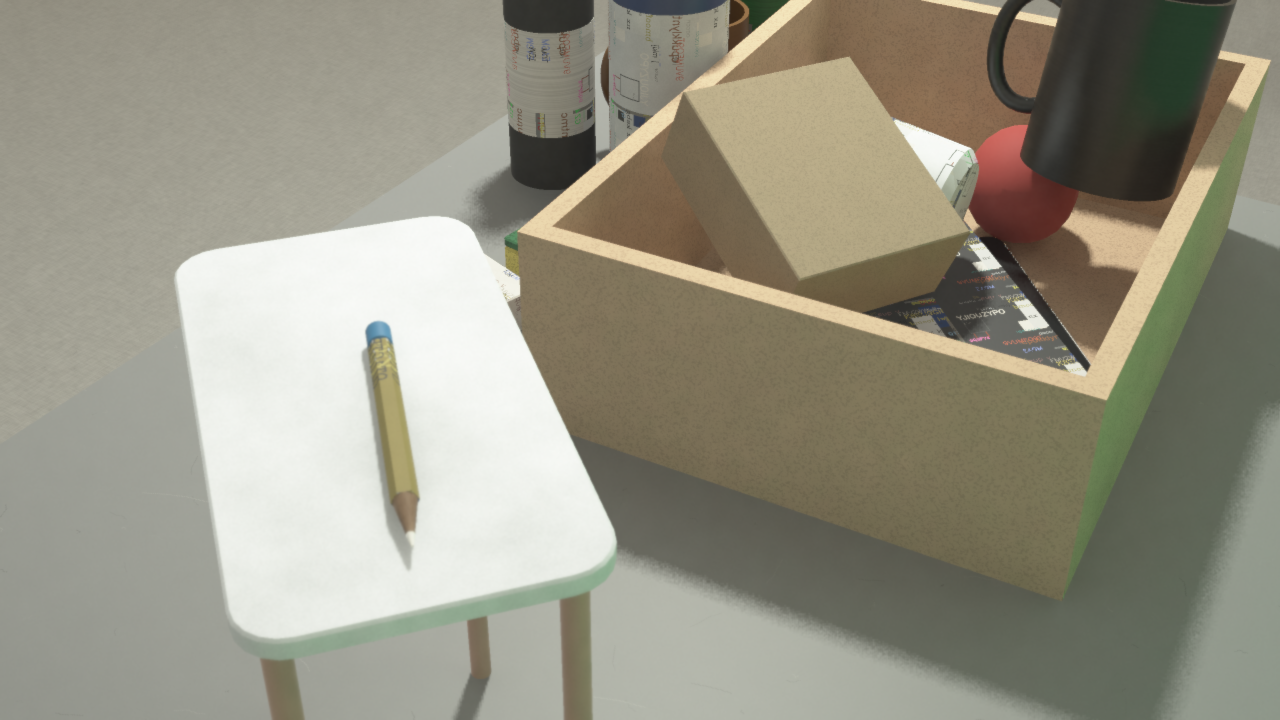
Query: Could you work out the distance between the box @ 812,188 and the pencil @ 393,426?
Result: roughly 36.8cm
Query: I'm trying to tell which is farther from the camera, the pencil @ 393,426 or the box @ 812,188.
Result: The farther one is the box.
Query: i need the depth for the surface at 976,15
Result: 102.3cm or so.
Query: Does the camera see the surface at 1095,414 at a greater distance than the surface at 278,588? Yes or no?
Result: Yes
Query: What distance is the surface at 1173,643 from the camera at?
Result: Somewhere near 71.8cm.
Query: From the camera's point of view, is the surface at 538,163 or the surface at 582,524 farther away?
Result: My answer is the surface at 538,163.
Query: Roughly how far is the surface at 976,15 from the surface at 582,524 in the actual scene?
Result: Around 68.5cm, point to point.
